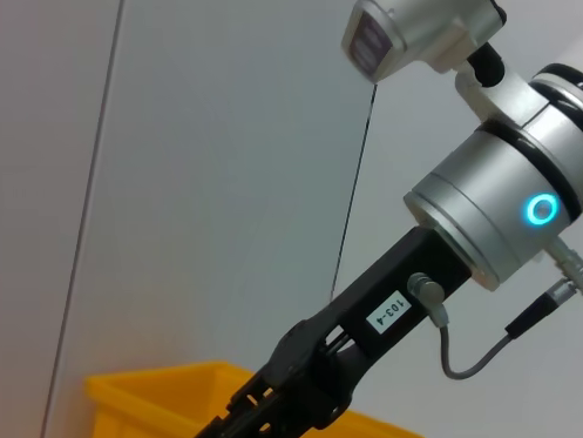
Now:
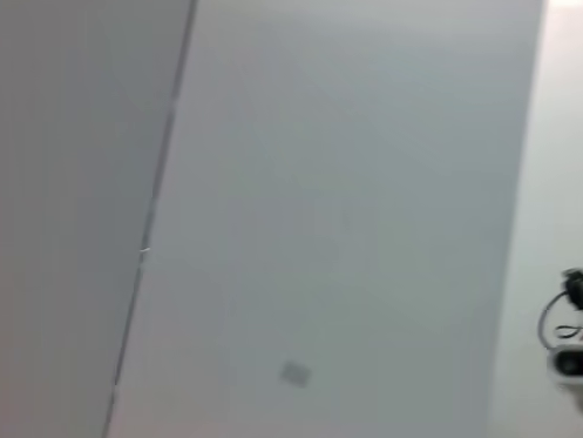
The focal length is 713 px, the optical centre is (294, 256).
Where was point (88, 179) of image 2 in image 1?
[317, 39]
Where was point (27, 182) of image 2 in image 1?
[264, 40]
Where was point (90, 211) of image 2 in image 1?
[318, 74]
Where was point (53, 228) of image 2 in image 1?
[285, 89]
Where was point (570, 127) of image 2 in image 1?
out of view
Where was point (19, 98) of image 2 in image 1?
out of view
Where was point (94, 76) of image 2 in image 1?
out of view
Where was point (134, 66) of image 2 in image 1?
out of view
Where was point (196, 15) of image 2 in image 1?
out of view
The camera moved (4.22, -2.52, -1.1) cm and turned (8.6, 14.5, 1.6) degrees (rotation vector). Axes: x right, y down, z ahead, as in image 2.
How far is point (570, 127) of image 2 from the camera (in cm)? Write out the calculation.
Same point in image 1: out of view, so can't triangulate
Depth ≈ 284.8 cm
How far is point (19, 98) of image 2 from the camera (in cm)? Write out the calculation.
Same point in image 1: out of view, so can't triangulate
Depth ≈ 55.9 cm
